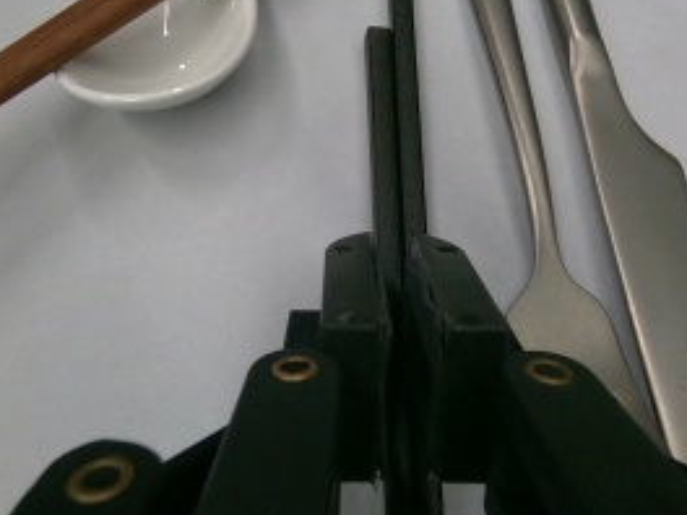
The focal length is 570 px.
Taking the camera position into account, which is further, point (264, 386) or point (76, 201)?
point (76, 201)

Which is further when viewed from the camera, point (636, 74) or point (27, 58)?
point (636, 74)

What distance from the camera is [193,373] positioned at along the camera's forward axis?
0.370ft

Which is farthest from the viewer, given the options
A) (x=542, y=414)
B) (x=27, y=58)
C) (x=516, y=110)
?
(x=516, y=110)

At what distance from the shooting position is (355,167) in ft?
0.42

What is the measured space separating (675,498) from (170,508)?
0.151ft

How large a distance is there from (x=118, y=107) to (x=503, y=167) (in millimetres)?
84

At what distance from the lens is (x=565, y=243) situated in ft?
0.40

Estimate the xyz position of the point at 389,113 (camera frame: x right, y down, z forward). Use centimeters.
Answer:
(1.1, -3.4, 13.2)

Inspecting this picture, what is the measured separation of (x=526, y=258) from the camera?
0.398ft

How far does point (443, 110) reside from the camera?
13.4cm

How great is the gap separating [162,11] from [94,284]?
0.06 meters

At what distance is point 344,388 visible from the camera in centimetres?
7.1

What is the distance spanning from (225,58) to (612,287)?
95 millimetres

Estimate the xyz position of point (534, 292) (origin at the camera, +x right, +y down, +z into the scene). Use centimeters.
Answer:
(4.0, 0.7, 11.8)

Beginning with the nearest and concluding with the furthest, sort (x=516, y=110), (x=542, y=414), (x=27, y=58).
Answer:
(x=542, y=414) → (x=27, y=58) → (x=516, y=110)

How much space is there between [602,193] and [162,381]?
0.10 metres

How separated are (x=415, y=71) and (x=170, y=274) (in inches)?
2.95

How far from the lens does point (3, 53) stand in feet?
0.36

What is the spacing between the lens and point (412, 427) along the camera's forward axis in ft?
0.28

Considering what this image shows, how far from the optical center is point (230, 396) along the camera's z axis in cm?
11.1

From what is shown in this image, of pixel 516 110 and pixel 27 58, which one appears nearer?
pixel 27 58

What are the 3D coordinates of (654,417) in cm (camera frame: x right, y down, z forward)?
(5.9, 3.0, 10.9)
